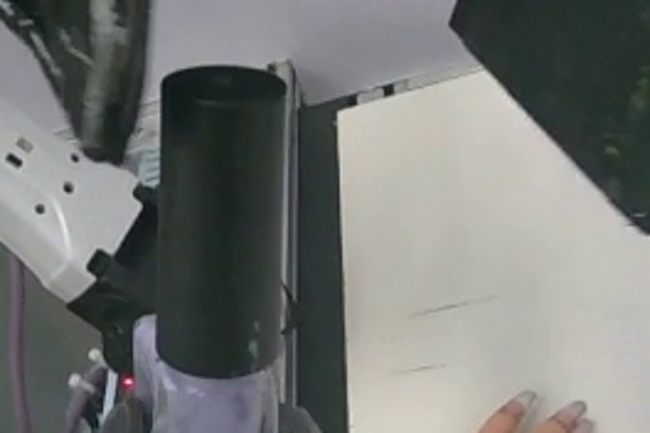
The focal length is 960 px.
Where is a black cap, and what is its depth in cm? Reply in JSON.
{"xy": [225, 114], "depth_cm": 10.0}
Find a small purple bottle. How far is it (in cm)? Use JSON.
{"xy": [208, 377], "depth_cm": 11.4}
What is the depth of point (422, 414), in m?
0.54
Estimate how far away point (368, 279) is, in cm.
61.6
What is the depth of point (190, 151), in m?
0.10
